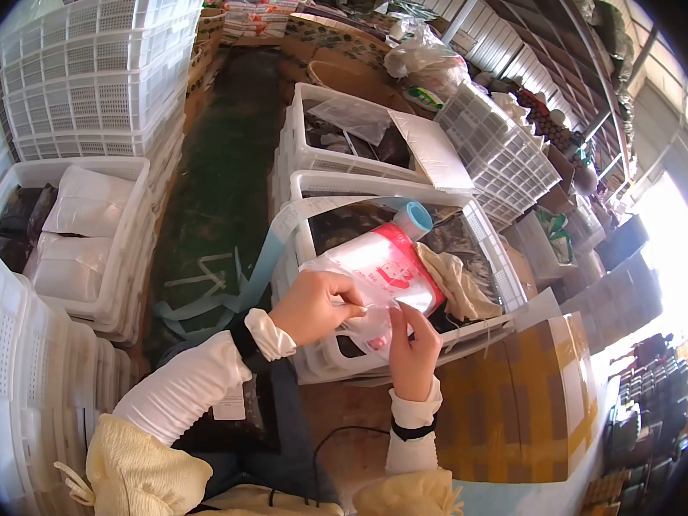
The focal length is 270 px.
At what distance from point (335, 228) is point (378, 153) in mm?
340

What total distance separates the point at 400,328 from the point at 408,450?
0.18 m

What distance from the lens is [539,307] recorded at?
57.5 cm

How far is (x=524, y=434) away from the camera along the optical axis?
1.108 ft

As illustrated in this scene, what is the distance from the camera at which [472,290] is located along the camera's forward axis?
1.814 feet

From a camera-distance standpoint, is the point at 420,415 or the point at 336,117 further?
the point at 336,117

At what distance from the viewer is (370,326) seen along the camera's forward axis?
1.158ft

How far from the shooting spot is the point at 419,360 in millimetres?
277

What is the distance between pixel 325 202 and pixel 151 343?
2.200 ft

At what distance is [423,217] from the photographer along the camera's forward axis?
1.957ft

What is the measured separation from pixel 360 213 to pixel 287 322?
14.46 inches

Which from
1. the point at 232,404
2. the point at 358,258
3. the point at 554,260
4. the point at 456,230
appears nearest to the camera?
the point at 232,404

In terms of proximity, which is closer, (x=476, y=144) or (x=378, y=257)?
(x=378, y=257)

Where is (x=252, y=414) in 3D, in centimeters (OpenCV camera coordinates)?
(-13.6, 23.8, 33.5)

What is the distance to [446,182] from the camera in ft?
2.45

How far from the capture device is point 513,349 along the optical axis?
1.385 feet

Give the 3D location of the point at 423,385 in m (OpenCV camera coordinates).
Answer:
(0.098, 0.153, 0.284)

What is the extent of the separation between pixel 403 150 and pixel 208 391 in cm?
75.4

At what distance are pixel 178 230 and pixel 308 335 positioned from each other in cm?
90.3

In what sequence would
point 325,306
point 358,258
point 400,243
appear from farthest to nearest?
1. point 400,243
2. point 358,258
3. point 325,306

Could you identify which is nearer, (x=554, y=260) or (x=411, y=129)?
(x=411, y=129)

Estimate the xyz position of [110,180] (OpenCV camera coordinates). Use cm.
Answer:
(-56.3, -19.4, 43.3)

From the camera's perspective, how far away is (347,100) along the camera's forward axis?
2.620 feet
